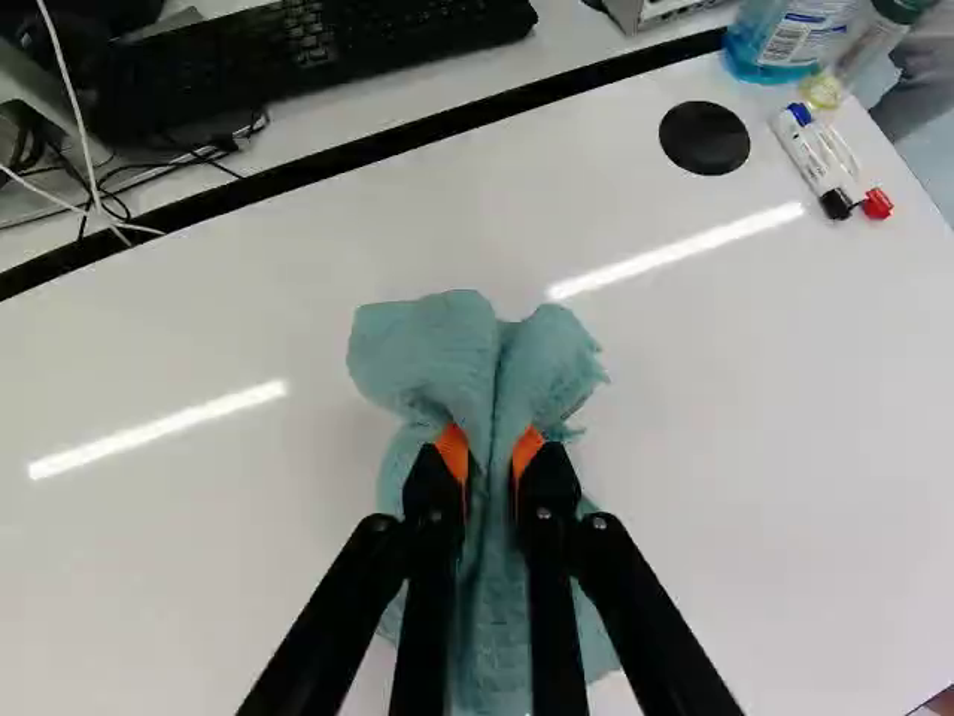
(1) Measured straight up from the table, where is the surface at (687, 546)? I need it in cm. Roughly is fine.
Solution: approximately 0 cm
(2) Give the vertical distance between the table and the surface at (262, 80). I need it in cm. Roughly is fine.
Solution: approximately 4 cm
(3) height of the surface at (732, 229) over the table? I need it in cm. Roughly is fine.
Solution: approximately 0 cm
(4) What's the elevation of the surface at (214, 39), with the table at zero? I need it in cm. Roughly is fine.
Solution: approximately 4 cm
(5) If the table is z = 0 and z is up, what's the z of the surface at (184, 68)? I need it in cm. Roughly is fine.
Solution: approximately 4 cm
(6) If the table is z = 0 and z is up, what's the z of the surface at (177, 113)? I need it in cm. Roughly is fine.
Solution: approximately 3 cm
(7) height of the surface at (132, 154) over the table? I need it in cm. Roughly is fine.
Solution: approximately 2 cm
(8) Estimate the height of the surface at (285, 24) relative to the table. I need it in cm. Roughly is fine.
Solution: approximately 4 cm
